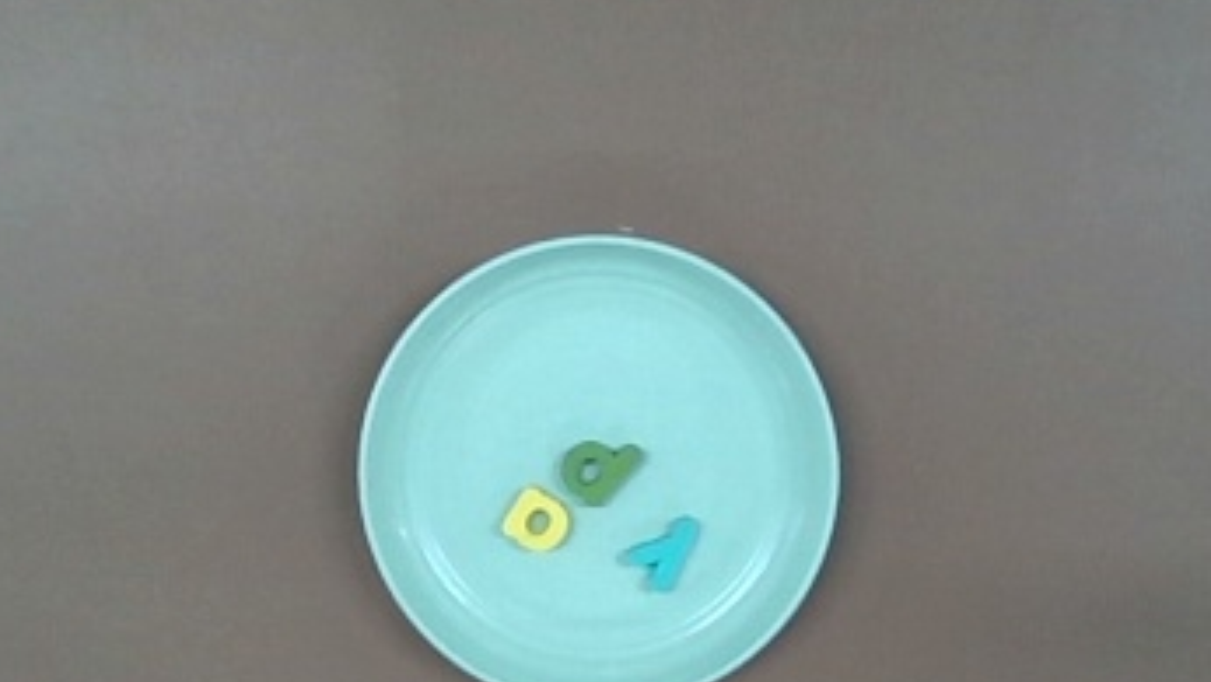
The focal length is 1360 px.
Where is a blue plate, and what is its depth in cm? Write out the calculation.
Position in the image: (586, 575)
Edges: (358, 472), (838, 472)
Size in the image = 838 - 358 = 480 px
Physical size ≈ 19.8 cm
Distance = focal length × physical size / size in the image = 1360 × 19.8 / 480 = 56.1 cm
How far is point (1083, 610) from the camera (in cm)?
59.0
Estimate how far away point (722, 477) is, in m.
0.578
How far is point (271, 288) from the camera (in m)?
0.575
